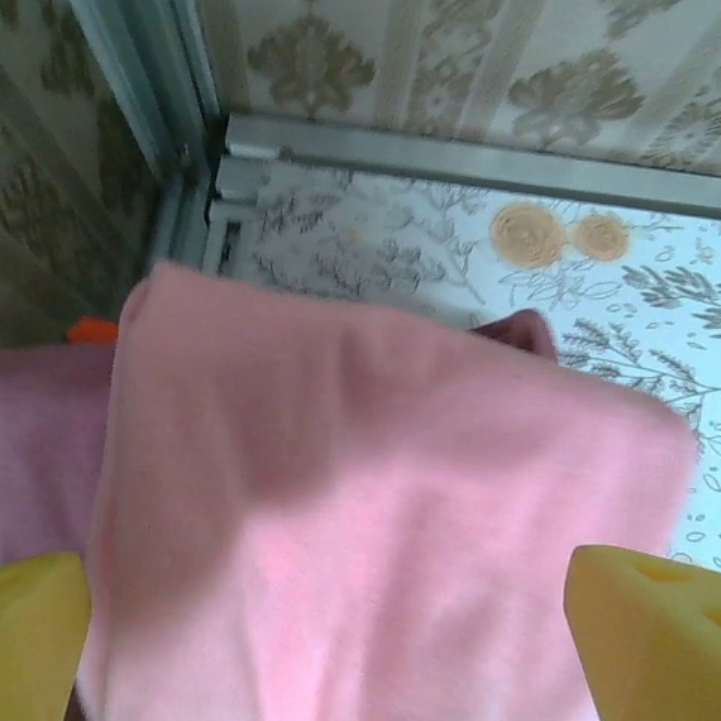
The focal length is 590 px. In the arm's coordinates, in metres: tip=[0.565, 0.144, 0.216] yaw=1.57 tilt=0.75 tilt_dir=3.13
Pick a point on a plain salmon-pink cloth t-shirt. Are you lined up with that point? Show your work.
Plain salmon-pink cloth t-shirt: pixel (349, 494)
Where the gripper would land if lowered vertically: (325, 565)
Offset right in the image ~ 0.006 m
Offset up in the image ~ 0.015 m
Image right, in the arm's axes = (cos(yaw), sin(yaw)) = (cos(1.57), sin(1.57)) = (0.001, 1.000)
Image up, in the arm's axes = (-sin(yaw), cos(yaw)) = (-1.000, 0.001)
Move = offset right * image right + offset up * image up = 0.006 * (0.001, 1.000) + 0.015 * (-1.000, 0.001) = (-0.015, 0.006) m
Goal = tip + move = (0.565, 0.144) + (-0.015, 0.006) = (0.550, 0.150) m
Length of the move = sqrt((-0.015)**2 + 0.006**2) = 0.016 m
Lined up (within 0.02 m)? 0.016 < 0.02, so yes
